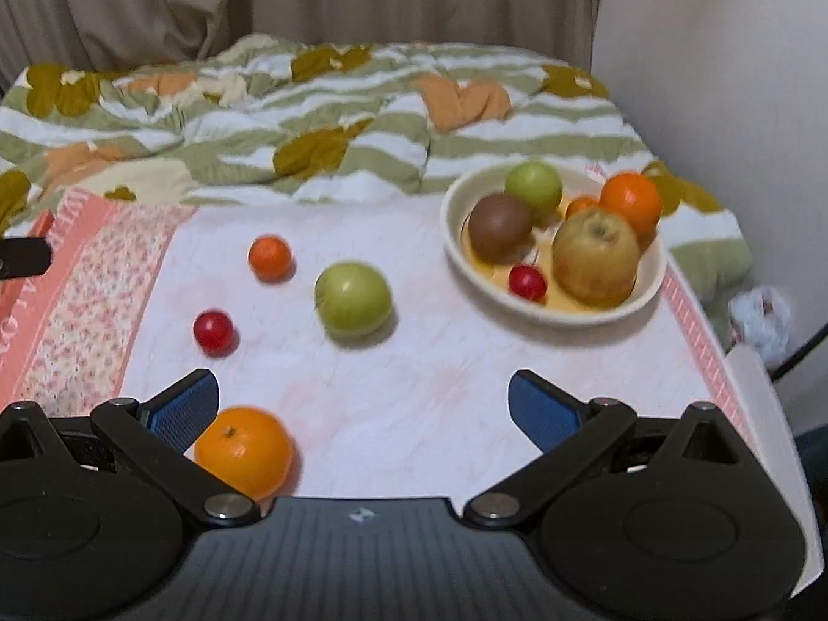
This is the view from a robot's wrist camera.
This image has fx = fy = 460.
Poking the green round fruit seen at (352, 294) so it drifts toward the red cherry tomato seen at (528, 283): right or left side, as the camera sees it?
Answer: Left.
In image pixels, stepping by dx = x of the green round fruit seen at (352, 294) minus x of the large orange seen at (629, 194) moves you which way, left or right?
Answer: Left.
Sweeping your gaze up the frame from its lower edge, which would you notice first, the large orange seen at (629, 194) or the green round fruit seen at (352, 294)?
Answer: The green round fruit.
